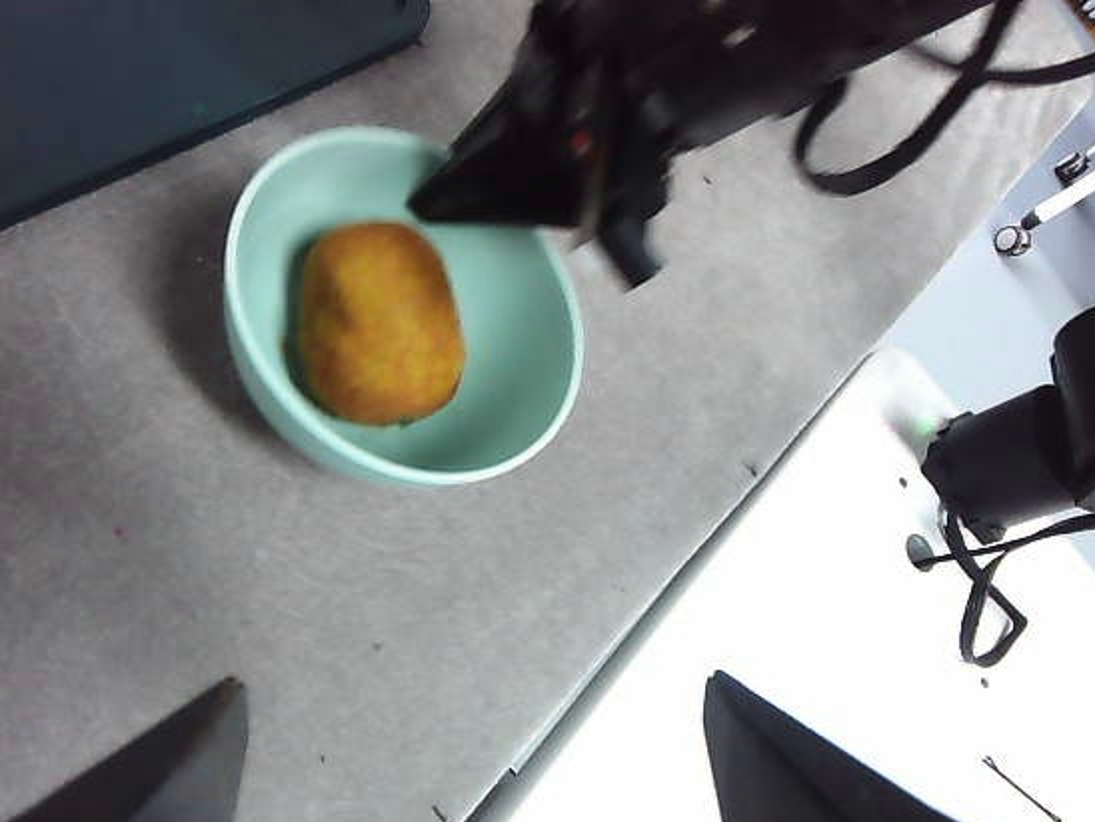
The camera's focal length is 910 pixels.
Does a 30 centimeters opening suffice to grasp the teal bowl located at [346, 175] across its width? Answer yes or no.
Yes.
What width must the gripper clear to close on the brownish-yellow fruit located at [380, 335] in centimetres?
5 centimeters.
